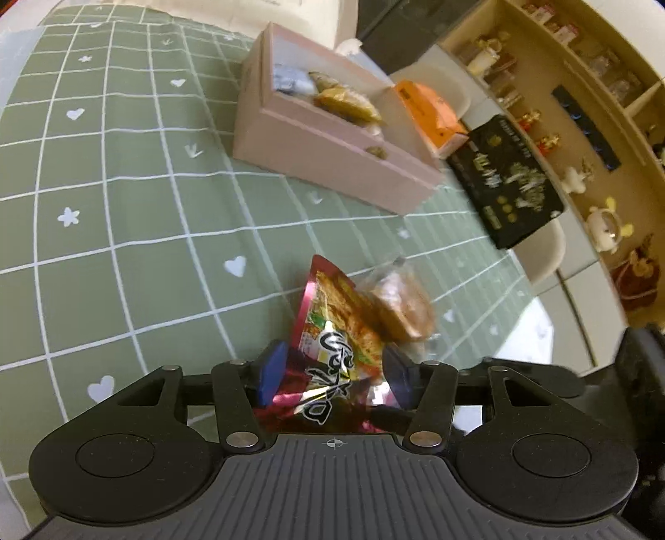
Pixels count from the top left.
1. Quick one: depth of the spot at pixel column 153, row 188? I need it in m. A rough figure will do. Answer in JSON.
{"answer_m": 0.17}
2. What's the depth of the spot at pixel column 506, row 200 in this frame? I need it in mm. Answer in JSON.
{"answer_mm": 497}
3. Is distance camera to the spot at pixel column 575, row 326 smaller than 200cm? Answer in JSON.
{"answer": true}
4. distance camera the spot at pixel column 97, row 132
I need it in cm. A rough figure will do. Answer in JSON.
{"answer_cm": 16}
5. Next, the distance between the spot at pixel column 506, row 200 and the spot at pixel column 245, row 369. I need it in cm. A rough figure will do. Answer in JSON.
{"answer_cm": 56}
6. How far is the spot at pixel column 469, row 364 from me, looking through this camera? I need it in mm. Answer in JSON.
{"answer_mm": 288}
